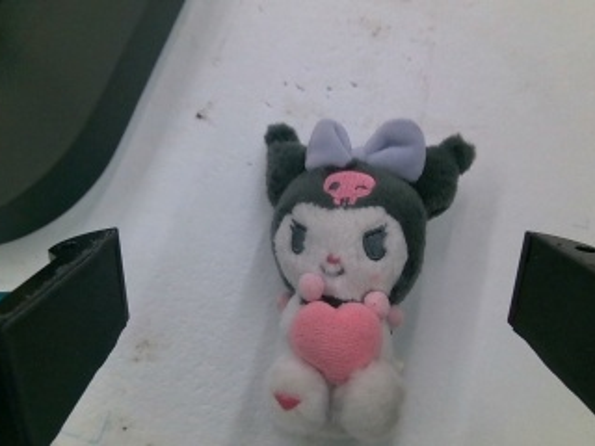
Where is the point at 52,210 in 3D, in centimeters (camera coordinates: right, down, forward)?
(-12.7, -0.6, 20.2)

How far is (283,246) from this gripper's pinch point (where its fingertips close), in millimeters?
39

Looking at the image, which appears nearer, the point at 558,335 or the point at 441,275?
the point at 558,335

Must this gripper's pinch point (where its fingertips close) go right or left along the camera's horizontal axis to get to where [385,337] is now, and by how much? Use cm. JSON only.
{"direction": "right", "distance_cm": 2.6}

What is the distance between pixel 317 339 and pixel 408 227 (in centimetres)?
5.1

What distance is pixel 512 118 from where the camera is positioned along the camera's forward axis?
216 mm

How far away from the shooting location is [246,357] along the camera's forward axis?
7.05 inches

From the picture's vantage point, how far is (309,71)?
0.767 feet

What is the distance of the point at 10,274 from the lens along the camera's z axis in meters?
0.198

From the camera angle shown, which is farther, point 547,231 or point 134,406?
point 547,231

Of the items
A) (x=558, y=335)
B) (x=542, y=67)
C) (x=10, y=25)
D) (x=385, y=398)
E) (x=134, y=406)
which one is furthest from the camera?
(x=10, y=25)

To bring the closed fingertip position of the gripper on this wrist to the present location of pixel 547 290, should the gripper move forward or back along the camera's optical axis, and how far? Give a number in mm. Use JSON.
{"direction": "back", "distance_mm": 25}

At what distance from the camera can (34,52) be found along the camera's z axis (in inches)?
9.88

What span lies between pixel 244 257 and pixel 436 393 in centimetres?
10.3

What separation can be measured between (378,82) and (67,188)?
0.176m

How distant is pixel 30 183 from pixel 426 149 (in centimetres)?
18.1

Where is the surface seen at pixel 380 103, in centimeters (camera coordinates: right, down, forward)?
(4.5, -6.6, 22.4)

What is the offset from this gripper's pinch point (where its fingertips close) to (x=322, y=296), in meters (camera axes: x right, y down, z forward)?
(0.005, 0.019, 0.031)

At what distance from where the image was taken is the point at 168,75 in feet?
0.782

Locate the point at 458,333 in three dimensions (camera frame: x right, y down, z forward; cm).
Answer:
(7.0, 4.8, 17.9)

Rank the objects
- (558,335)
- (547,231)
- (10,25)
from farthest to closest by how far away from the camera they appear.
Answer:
1. (10,25)
2. (547,231)
3. (558,335)

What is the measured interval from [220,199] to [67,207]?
8.2 centimetres

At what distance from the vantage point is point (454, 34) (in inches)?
9.37

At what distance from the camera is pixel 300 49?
240 millimetres

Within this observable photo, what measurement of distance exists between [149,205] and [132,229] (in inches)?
0.60

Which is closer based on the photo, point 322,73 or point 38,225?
point 38,225

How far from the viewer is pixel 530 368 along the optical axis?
17.3 centimetres
